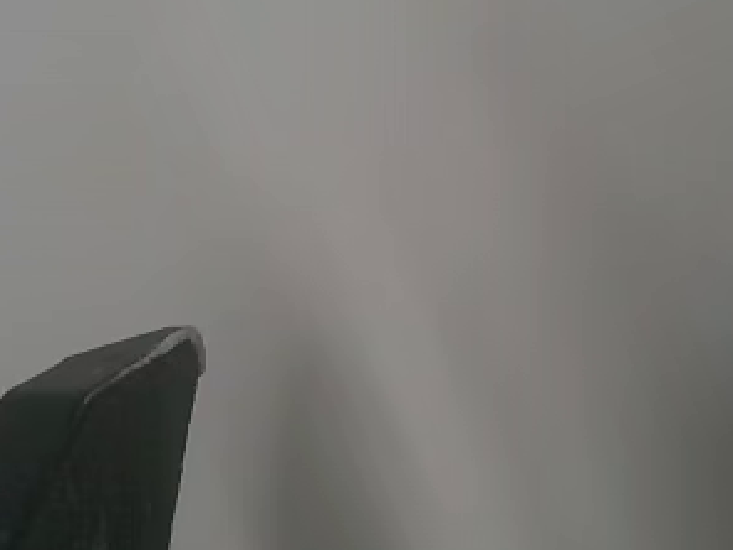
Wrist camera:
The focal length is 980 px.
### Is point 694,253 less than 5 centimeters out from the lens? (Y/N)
N

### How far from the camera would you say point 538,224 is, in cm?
I'd say 12.9 centimeters.

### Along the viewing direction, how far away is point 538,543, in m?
Close to 0.122 meters.

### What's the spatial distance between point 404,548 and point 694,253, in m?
It comes to 0.053 meters.

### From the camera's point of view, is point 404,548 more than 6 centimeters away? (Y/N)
Y

